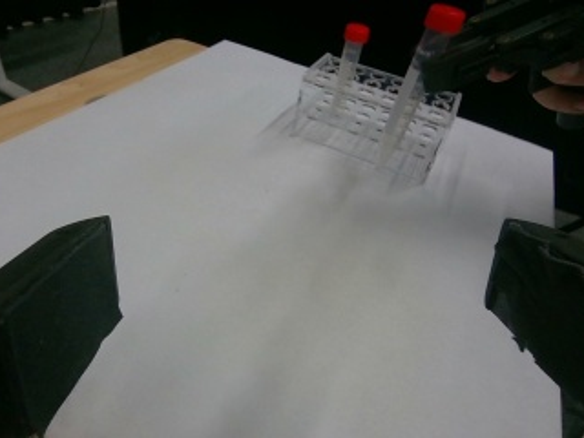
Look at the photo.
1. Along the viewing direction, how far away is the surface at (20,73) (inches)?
Close to 65.6 in.
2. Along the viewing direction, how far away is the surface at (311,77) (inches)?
Close to 16.1 in.
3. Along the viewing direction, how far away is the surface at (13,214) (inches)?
Close to 11.8 in.
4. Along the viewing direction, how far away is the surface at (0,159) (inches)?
Close to 13.5 in.
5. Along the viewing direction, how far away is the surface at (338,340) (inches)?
Close to 10.7 in.
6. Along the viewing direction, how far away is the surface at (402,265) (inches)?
Close to 13.1 in.
